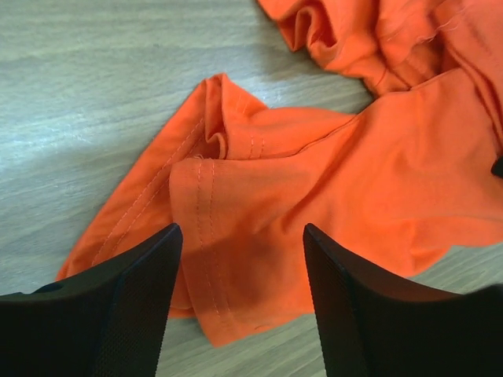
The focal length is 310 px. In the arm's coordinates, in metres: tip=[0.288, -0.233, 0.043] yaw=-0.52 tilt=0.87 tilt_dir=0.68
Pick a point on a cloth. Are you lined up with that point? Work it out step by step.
Cloth: at (391, 178)
Spot straight below the gripper: (235, 228)
Offset right in the picture ~ 0.099 m
Offset up in the picture ~ 0.024 m
Picture right, in the arm's axes = (cos(yaw), sin(yaw)) = (cos(-0.52), sin(-0.52)) = (0.868, -0.497)
Picture up, in the arm's axes = (-sin(yaw), cos(yaw)) = (0.497, 0.868)
Move = offset right * picture right + offset up * picture up = 0.099 * (0.868, -0.497) + 0.024 * (0.497, 0.868) = (0.098, -0.028) m
Target = tip + move = (0.288, -0.233) + (0.098, -0.028) = (0.386, -0.261) m
Distance to move = sqrt(0.098**2 + (-0.028)**2) = 0.102 m
Lined up (within 0.02 m)? 0.102 >= 0.02, so no
